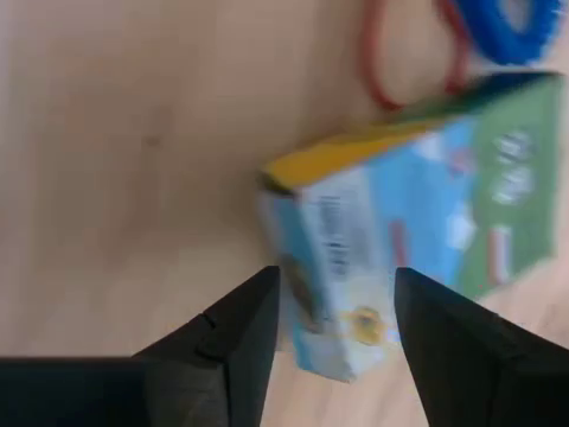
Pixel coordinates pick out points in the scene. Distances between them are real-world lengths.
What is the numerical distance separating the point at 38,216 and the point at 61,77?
3.6 cm

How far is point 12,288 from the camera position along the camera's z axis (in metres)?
0.107

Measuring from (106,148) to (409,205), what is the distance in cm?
8.5

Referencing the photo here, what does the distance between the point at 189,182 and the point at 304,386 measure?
0.096 m

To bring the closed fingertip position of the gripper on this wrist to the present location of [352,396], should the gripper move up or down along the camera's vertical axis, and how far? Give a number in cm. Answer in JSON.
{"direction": "down", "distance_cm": 6.2}

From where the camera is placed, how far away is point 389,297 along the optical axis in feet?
0.382

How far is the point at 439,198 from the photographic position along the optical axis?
0.367ft

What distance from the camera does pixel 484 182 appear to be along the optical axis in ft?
0.384

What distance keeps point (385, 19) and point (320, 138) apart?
43mm

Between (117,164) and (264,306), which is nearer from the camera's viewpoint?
(264,306)

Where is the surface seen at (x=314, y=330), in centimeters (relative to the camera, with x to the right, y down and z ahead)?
(1.0, 3.8, 12.3)

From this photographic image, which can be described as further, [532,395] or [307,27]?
[307,27]

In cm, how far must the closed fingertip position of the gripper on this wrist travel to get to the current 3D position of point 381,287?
1.3

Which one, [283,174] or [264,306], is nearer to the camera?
[264,306]

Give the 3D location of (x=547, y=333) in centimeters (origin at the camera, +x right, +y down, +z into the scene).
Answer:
(15.4, 7.1, 21.4)

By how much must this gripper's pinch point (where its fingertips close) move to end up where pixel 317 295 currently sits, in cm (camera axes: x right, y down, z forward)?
(-0.8, 0.5, 0.4)

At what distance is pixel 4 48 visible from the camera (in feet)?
0.299

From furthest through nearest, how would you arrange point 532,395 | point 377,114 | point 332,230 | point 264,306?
point 377,114 → point 332,230 → point 264,306 → point 532,395

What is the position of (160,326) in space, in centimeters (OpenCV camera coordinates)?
(-4.0, 3.6, 12.5)

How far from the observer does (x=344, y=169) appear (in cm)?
9.8

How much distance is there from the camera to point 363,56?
12.2 centimetres

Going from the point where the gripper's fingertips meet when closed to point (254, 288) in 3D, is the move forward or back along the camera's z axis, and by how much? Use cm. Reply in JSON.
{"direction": "back", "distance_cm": 2.0}

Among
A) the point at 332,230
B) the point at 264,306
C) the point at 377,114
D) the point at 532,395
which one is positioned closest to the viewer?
the point at 532,395

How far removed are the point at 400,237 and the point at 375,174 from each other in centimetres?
2.2

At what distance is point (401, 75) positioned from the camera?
129mm

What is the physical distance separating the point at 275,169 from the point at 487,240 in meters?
0.077

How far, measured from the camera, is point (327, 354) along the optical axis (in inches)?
4.90
